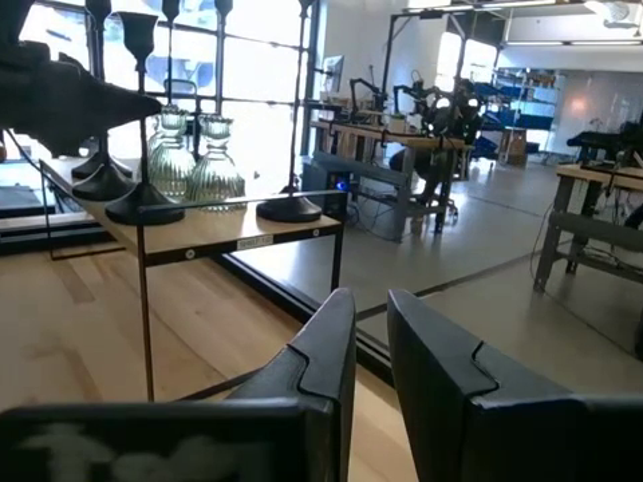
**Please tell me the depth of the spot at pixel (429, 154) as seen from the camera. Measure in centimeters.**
368.7 centimeters from the camera.

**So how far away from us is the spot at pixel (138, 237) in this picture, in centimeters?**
32.2 centimeters, roughly.

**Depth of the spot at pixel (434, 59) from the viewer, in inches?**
Around 176.4 inches.

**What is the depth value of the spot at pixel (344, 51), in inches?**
168.6 inches.

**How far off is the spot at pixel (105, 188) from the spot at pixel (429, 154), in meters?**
They're about 3.501 meters apart.

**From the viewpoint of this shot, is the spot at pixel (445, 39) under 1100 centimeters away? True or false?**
True

